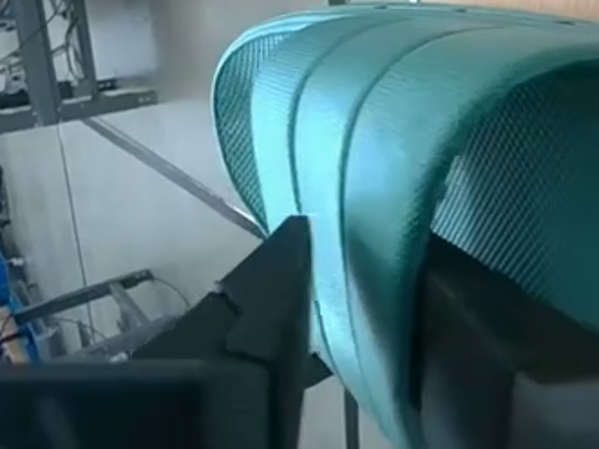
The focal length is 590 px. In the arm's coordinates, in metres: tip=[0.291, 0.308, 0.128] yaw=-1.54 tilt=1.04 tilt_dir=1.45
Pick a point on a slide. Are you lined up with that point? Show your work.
Slide: pixel (581, 187)
Where the gripper would land if it went straight down: (463, 215)
Gap right in the image ≈ 0.019 m
Gap up in the image ≈ 0.009 m
Image right, in the arm's axes = (cos(yaw), sin(yaw)) = (cos(-1.54), sin(-1.54)) = (0.031, -1.000)
Image up, in the arm's axes = (-sin(yaw), cos(yaw)) = (1.000, 0.031)
Move = gap right · image right + gap up · image up = 0.019 · (0.031, -1.000) + 0.009 · (1.000, 0.031) = (0.010, -0.019) m
Target = tip + move = (0.291, 0.308) + (0.010, -0.019) = (0.301, 0.289) m
Distance to move = √(0.010² + (-0.019)²) = 0.021 m
Lined up (within 0.02 m)? 0.021 ≥ 0.02, so no
